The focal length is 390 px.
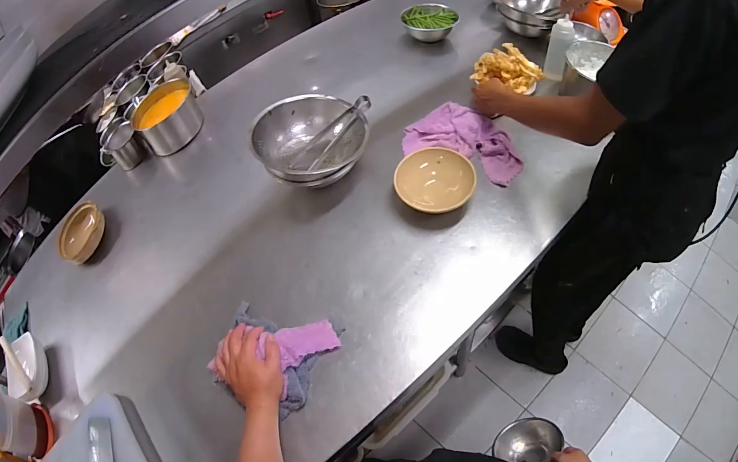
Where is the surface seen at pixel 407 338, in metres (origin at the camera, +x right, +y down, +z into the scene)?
(0.058, 0.172, 0.605)

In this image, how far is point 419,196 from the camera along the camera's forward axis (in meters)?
0.690

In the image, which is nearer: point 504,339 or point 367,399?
point 367,399

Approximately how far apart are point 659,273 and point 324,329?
65.70 inches

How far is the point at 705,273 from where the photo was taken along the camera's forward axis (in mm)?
1387

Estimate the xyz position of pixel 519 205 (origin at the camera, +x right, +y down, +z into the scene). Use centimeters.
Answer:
(28.6, -5.0, 70.2)

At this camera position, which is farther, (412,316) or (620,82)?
(412,316)

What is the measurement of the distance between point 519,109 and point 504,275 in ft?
0.949

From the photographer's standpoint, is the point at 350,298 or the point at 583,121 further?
the point at 350,298

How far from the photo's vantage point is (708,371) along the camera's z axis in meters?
1.157

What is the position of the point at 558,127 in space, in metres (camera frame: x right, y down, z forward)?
(0.285, -0.163, 0.532)

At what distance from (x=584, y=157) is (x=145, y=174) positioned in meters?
1.115

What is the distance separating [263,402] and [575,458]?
1.885ft

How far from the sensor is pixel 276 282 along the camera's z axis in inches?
27.52

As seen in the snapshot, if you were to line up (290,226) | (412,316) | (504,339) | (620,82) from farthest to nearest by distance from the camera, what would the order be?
(504,339), (290,226), (412,316), (620,82)

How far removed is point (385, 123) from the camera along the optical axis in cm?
85.5

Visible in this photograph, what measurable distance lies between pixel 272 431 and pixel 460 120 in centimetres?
70.3

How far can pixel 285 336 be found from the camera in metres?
0.604

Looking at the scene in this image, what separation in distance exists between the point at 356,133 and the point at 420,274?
1.061 feet

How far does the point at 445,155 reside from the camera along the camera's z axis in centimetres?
71.2

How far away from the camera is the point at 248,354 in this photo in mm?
565

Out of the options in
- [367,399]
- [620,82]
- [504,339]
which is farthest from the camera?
[504,339]

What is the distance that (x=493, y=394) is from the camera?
1.317 metres
